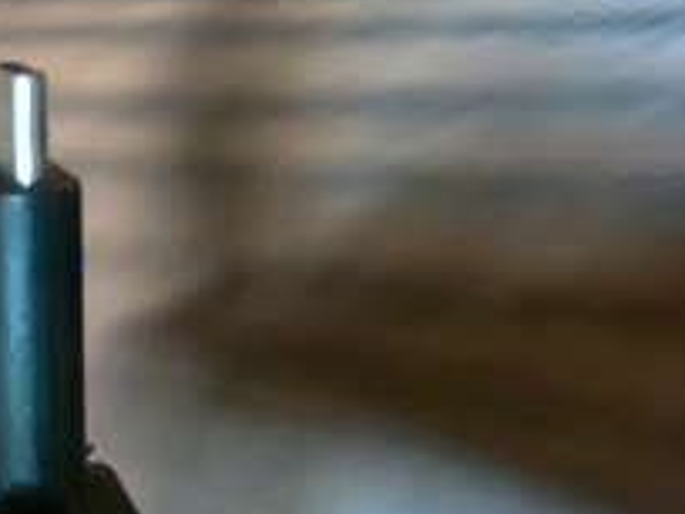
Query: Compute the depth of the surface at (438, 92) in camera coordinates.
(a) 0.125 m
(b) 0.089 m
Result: b
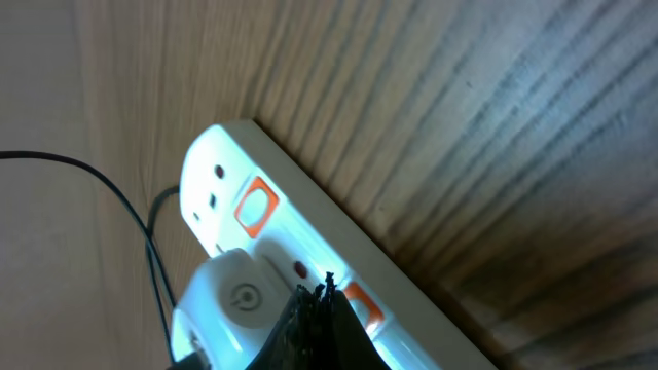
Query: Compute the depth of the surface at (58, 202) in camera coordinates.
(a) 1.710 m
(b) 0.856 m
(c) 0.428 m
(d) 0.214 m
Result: c
